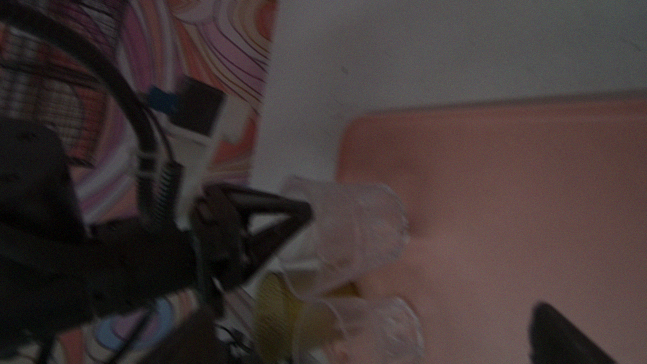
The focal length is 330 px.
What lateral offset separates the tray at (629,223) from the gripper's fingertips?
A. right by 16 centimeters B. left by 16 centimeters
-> A
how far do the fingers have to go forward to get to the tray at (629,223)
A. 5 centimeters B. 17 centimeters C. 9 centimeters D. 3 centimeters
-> C
